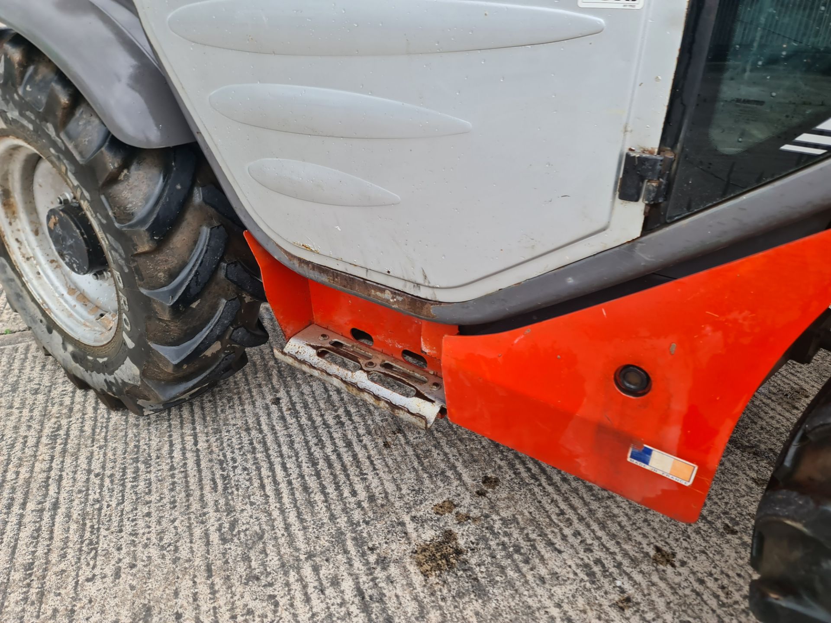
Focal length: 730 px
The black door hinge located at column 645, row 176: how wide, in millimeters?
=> approx. 92mm
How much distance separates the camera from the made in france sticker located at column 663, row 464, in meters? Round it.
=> approx. 1.36m
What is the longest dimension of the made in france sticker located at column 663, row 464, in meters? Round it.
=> approx. 0.13m
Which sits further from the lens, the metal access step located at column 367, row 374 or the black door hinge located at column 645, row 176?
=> the metal access step
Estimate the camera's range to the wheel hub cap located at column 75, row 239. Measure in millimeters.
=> approx. 1921mm
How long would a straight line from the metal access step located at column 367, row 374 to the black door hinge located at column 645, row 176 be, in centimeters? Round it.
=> approx. 89cm
